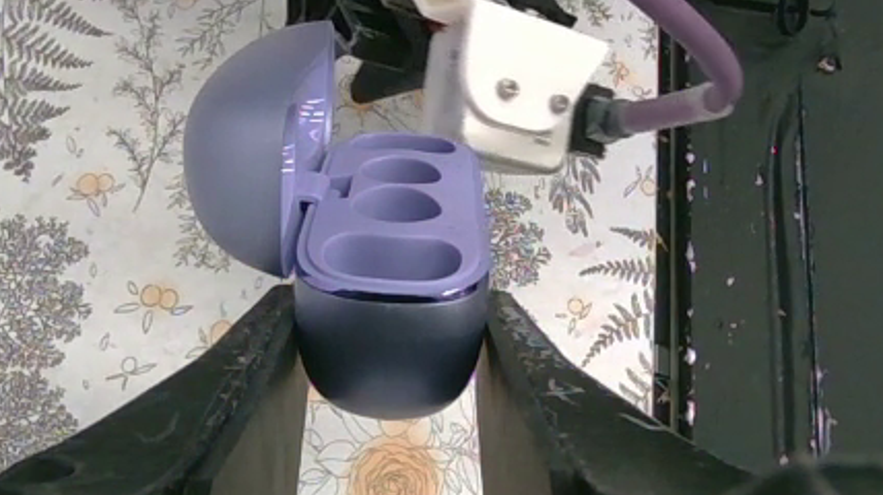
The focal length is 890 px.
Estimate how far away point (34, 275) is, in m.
0.39
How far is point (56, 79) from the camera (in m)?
0.42
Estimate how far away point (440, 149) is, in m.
0.16
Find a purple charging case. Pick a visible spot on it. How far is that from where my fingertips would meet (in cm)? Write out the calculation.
Where the fingertips would meet: at (389, 309), depth ≈ 14.9 cm
Purple charging case: at (351, 217), depth ≈ 12.6 cm
Forward = object depth - fingertip depth = 12.6 - 14.9 = -2.3 cm
Right of the fingertips ≈ -0.5 cm
Down from the fingertips ≈ -1.6 cm
Straight-line distance = √(forward² + right² + down²) = √((-2.3)² + (-0.5)² + (-1.6)²) = 2.8 cm
